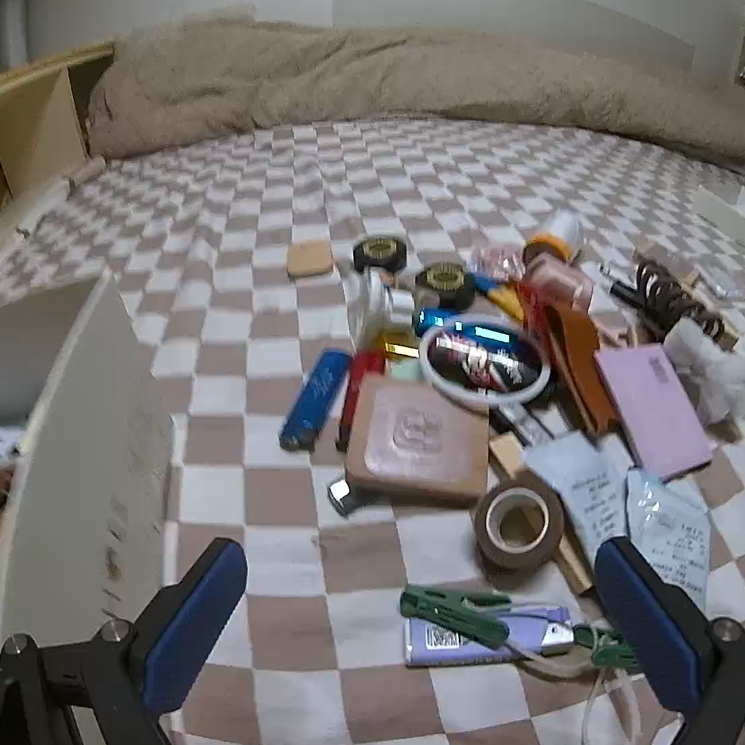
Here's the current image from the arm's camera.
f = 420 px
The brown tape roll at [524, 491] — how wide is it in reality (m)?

0.044 m

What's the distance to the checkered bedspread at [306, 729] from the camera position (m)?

0.140 m

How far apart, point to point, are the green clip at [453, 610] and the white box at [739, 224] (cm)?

69.7 cm

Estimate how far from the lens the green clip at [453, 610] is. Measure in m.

0.168 m

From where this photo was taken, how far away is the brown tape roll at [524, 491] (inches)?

7.4 in

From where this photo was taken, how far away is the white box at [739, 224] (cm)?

45.6 cm

